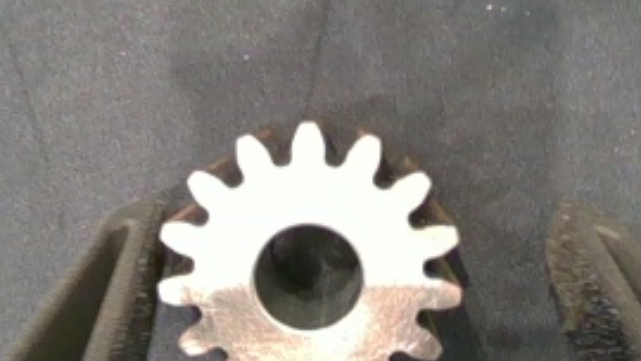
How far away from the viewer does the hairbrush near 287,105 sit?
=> This photo doesn't show any hairbrush.
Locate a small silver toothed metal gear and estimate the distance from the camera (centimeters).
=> 312,274, 13 centimeters
